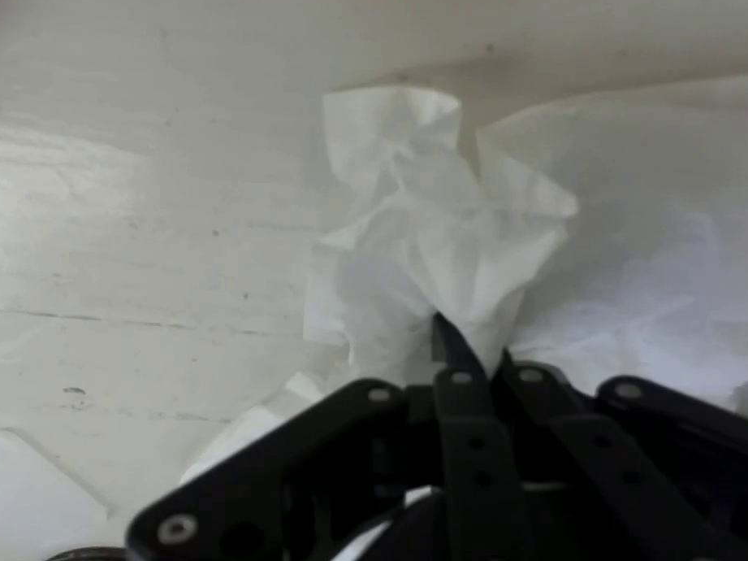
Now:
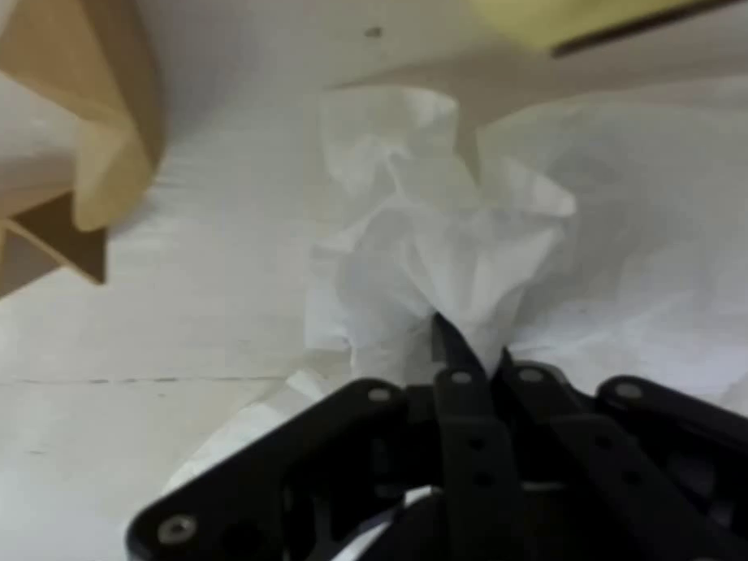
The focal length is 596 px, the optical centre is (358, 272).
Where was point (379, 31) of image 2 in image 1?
out of view
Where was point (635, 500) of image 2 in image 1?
on the gripper
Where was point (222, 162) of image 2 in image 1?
[19, 72]
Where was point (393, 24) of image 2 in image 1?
out of view
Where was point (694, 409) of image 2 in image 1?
on the gripper
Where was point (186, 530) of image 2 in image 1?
on the gripper
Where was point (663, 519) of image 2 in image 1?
on the gripper
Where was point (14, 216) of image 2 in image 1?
out of view
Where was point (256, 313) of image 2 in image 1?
[66, 244]
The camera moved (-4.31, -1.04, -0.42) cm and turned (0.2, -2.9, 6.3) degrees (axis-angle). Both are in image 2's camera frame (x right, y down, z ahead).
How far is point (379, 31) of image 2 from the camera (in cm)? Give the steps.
Match in image 1: out of view, so can't triangulate
Depth: about 13.0 cm
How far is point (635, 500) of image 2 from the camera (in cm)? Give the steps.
Match in image 1: it moves with the camera, so can't triangulate
Depth: about 8.4 cm
